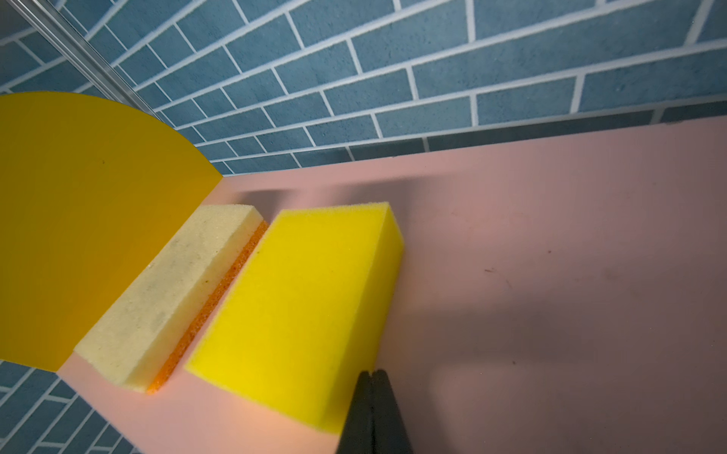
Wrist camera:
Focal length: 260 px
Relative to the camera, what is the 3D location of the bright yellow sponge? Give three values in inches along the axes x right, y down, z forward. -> (-1.2, 1.5, 3.7)
